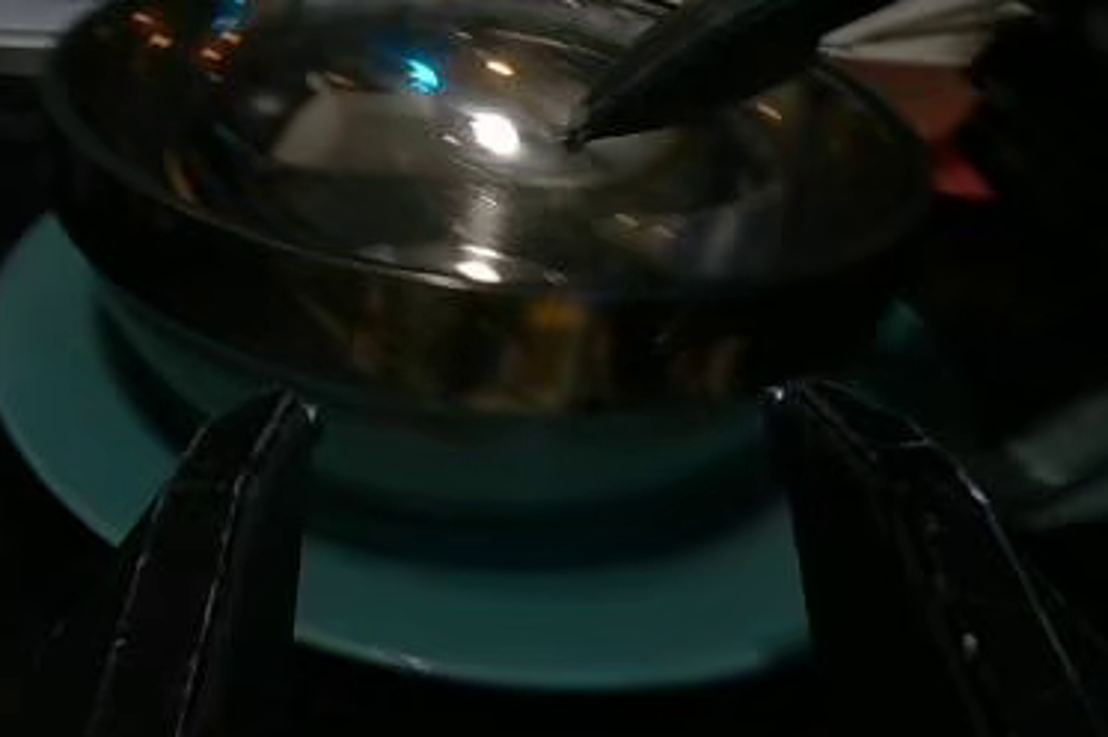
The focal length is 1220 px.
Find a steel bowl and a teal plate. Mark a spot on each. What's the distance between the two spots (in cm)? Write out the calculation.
Steel bowl: at (325, 194), depth ≈ 25.1 cm
Teal plate: at (75, 423), depth ≈ 22.9 cm
Difference across the image ≈ 6.3 cm
Depth difference = 25.1 − 22.9 = 2.2 cm
Straight-line distance = √(difference across the image² + depth difference²) = √(6.3² + 2.2²) = 6.7 cm
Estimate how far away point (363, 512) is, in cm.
20.9
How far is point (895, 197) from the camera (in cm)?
20.7
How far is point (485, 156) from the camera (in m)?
0.26
